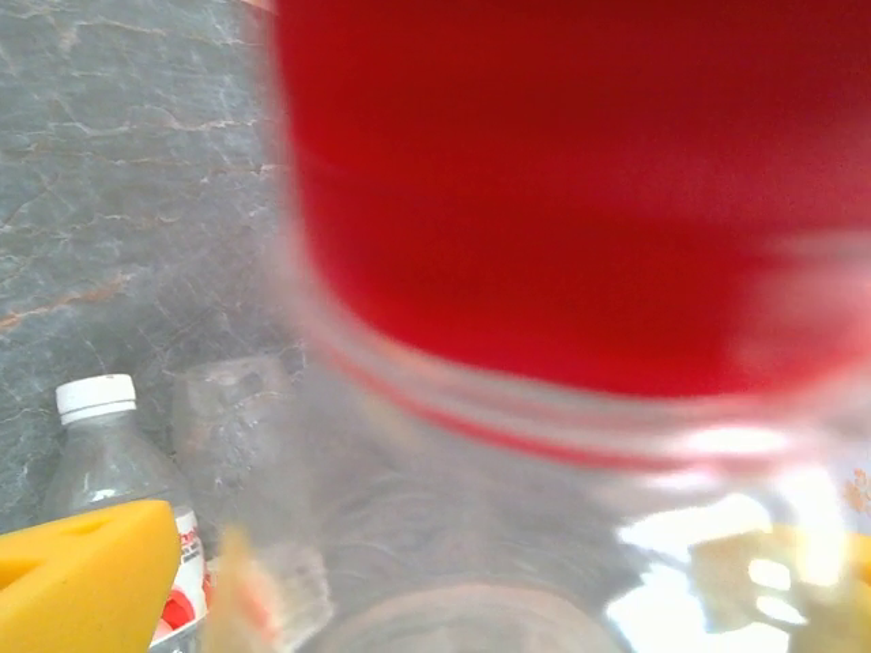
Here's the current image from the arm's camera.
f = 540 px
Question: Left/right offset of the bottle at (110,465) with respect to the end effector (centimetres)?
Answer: left: 14.8

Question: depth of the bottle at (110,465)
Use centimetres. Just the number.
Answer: 24.1

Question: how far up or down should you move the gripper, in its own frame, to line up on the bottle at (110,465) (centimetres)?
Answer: down: 9.0

